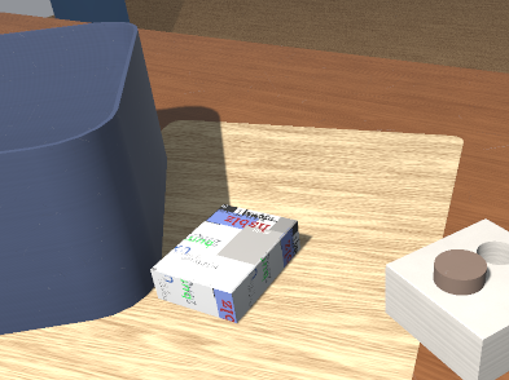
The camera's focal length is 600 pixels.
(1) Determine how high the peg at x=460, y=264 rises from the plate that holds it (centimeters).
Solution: 1
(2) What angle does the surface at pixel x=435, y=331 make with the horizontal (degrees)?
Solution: 90
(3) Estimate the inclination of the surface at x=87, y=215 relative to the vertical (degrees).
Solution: 0
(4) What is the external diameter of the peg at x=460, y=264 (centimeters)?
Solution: 3
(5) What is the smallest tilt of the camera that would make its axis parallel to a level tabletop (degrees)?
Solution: 29
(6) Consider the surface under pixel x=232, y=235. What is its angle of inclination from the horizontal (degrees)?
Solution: 0
